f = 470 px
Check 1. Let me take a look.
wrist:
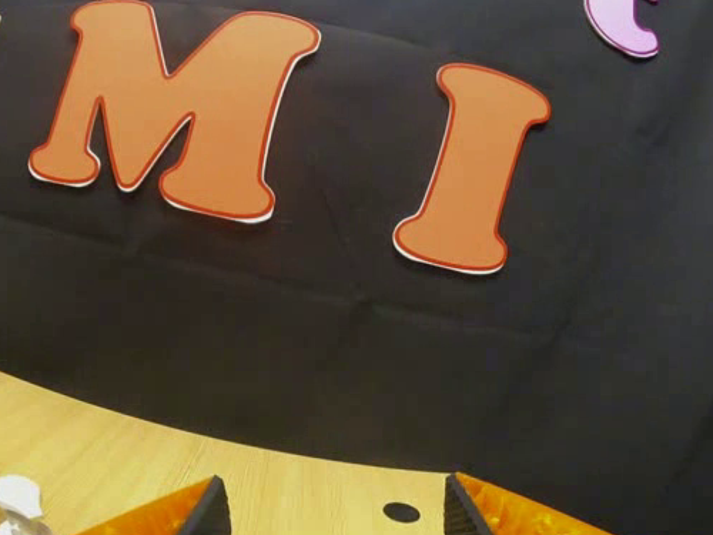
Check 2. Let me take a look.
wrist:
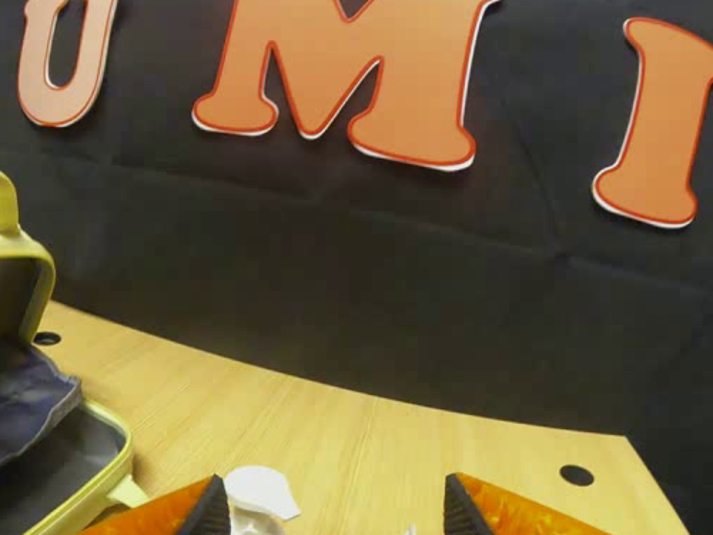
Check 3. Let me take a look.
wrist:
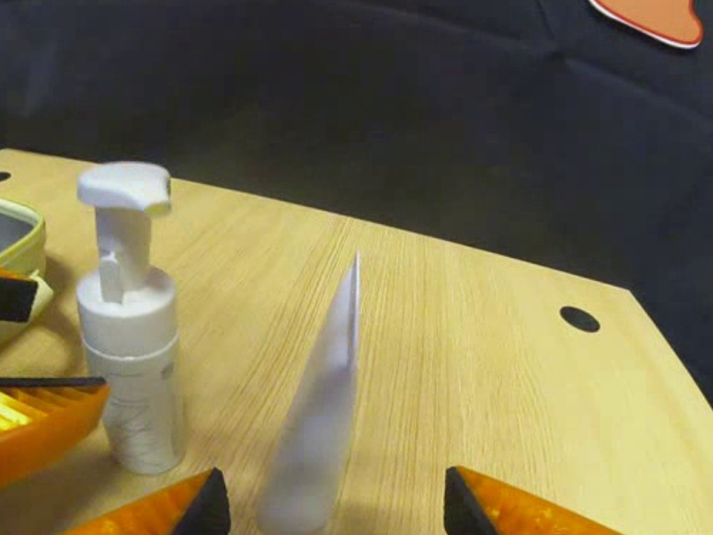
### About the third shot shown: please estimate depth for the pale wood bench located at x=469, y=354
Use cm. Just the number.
36.6

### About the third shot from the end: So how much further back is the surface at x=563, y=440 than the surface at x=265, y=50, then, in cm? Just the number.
10.5

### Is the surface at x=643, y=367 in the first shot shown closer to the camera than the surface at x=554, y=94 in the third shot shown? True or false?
False.

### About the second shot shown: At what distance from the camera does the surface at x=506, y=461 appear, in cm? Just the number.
50.4

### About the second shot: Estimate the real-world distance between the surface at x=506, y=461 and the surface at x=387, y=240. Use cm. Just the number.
34.7

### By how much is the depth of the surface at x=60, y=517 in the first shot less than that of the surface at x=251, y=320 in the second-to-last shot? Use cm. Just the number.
29.5

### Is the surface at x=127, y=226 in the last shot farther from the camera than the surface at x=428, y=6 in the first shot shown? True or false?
False.

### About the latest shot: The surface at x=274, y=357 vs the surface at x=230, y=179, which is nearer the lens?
surface at x=274, y=357

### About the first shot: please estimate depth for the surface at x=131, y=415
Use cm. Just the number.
59.4

